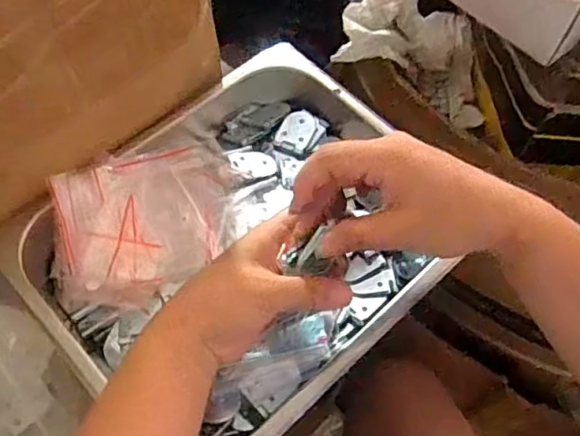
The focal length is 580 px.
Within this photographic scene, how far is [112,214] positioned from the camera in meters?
0.463

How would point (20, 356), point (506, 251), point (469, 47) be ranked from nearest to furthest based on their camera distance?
point (506, 251), point (20, 356), point (469, 47)

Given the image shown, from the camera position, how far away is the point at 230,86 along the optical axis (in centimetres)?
54.8

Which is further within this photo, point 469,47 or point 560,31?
point 469,47

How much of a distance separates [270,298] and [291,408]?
87 mm

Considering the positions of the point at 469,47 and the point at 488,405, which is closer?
the point at 469,47

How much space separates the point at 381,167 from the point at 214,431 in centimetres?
22.3

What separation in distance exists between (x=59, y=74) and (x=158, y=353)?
199mm

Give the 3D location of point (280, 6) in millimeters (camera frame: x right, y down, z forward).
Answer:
(-11, -234, 661)

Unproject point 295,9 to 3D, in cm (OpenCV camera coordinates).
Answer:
(0.6, -23.2, 66.3)

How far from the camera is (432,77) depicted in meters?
0.676

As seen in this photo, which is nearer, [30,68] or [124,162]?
[30,68]

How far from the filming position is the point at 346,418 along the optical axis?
2.557 ft

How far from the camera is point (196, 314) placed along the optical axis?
349 mm

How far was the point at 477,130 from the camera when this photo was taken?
2.093 ft

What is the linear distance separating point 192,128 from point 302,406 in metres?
0.285

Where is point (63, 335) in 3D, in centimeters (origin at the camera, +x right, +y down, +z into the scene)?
(-15.9, 8.2, 40.9)

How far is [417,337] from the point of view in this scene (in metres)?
0.826

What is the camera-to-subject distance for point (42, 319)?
1.366ft

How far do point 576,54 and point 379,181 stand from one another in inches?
13.37

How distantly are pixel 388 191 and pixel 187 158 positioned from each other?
208mm

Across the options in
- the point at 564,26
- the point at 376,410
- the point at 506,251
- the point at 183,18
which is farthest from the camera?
the point at 376,410

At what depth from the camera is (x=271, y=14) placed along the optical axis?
66.3cm
